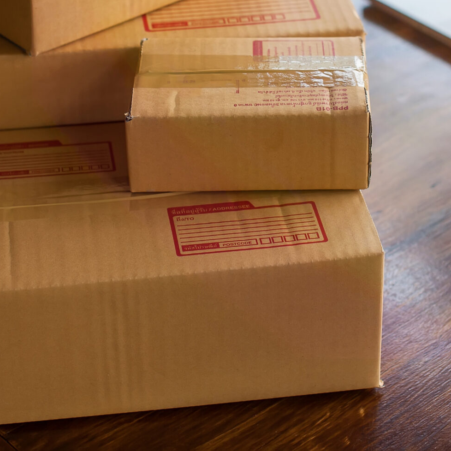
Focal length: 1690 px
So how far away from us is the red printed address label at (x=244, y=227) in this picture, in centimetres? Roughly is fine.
101 centimetres
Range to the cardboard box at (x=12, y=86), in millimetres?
1085 millimetres
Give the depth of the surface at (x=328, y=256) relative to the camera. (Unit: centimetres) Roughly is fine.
98 centimetres
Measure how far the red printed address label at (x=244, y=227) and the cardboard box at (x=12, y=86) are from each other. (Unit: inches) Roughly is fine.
7 inches
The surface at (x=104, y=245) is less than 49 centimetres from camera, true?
No
